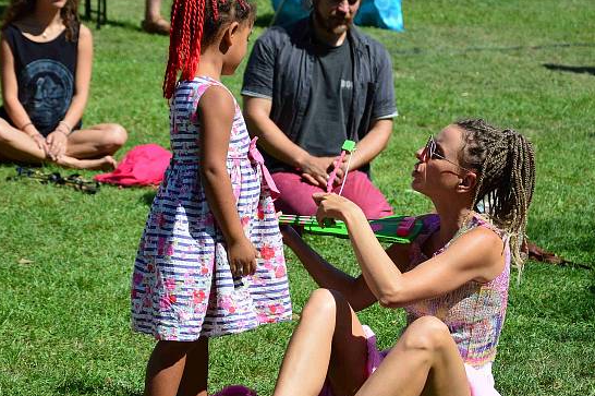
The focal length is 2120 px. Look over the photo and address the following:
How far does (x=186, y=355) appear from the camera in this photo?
6563mm

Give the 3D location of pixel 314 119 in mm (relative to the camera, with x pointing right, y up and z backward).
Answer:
(87, 402, -10883)

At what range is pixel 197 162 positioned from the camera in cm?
633

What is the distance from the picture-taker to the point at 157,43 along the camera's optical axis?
74.6ft

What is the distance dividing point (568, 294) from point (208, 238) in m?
4.18

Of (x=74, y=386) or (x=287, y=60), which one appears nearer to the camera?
(x=74, y=386)

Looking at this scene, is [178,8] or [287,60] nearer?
[178,8]

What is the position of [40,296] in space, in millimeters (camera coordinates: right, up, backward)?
(-1168, -446, -9675)

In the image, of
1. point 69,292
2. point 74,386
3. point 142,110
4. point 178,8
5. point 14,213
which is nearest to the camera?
point 178,8

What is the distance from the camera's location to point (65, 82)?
14256 mm

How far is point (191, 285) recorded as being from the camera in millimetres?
6243

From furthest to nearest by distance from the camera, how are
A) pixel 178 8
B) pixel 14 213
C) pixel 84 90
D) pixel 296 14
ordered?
pixel 296 14
pixel 84 90
pixel 14 213
pixel 178 8

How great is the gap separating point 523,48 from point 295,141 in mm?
13298

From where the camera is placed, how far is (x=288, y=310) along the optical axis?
6.71 metres

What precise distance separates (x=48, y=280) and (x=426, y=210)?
136 inches

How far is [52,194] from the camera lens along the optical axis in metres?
12.9

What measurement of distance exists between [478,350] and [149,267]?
3.69ft

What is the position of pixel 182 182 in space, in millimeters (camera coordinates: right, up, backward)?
(-342, 45, -6319)

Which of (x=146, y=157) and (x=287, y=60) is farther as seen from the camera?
(x=146, y=157)

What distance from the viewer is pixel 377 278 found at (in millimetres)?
6272

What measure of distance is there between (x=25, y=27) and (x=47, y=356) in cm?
608

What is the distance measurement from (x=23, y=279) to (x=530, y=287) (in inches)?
96.0

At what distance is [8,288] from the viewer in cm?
983
